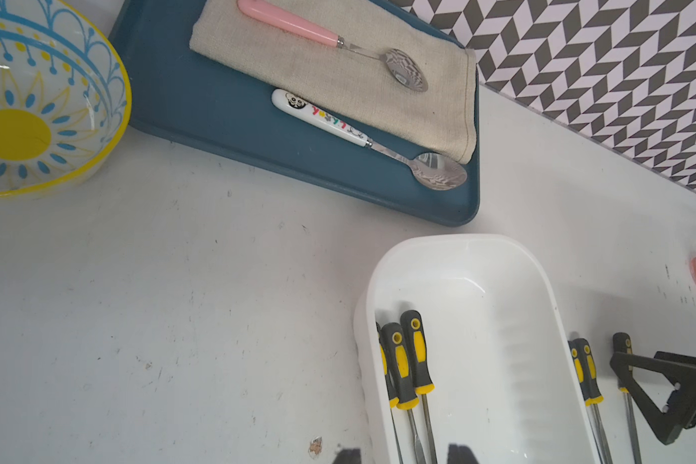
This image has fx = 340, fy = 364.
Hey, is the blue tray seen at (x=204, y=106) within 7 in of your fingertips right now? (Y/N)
N
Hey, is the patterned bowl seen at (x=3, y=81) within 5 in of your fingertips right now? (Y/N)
N
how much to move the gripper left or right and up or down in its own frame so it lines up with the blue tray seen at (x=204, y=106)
5.7 in to the left and 2.7 in up
